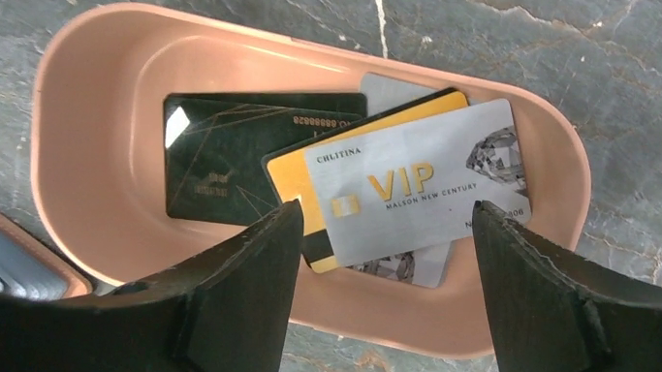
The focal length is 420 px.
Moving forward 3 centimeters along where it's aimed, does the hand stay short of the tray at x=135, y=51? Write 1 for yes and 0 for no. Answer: 1
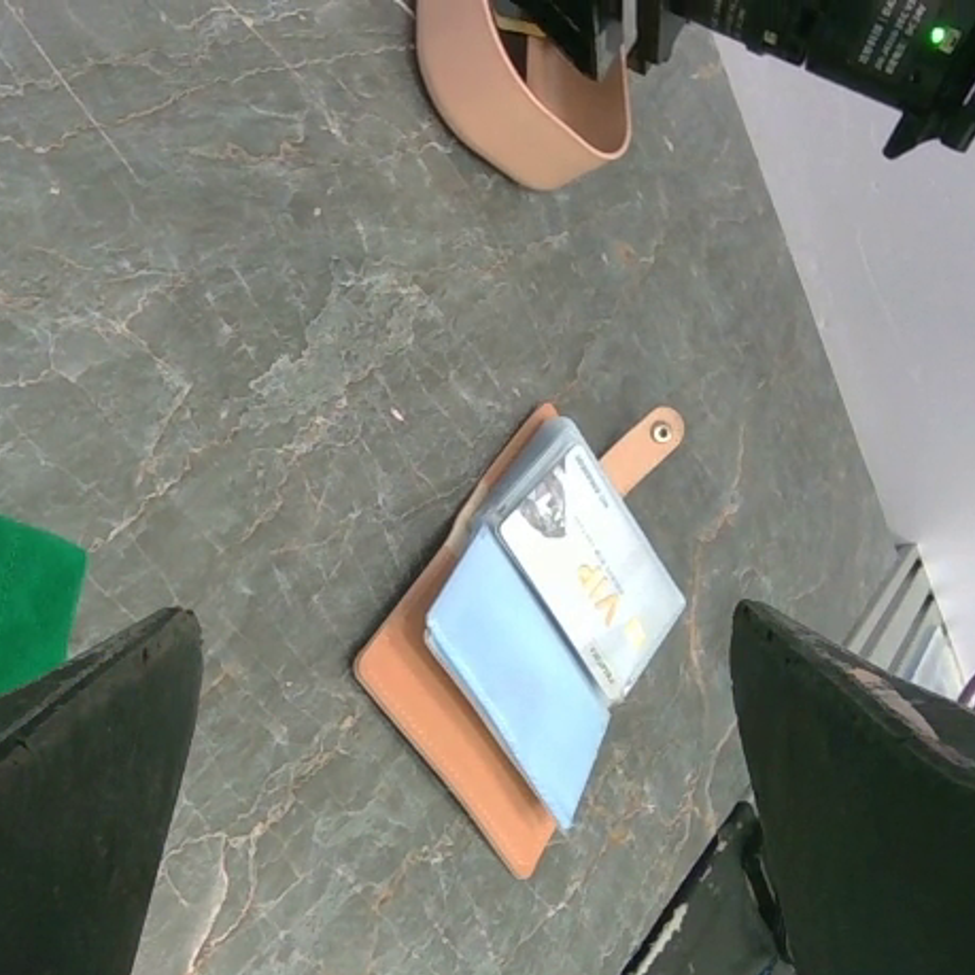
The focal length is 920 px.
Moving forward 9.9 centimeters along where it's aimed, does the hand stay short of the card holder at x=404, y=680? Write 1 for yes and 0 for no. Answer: 0
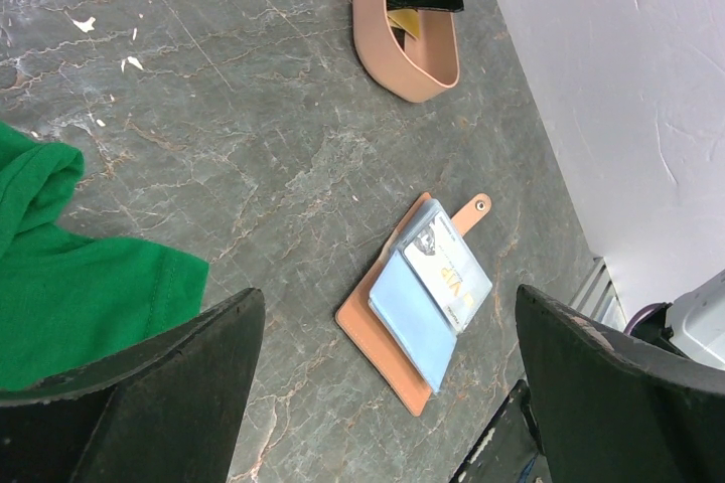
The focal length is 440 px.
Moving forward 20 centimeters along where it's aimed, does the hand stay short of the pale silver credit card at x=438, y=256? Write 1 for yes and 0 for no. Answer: 0
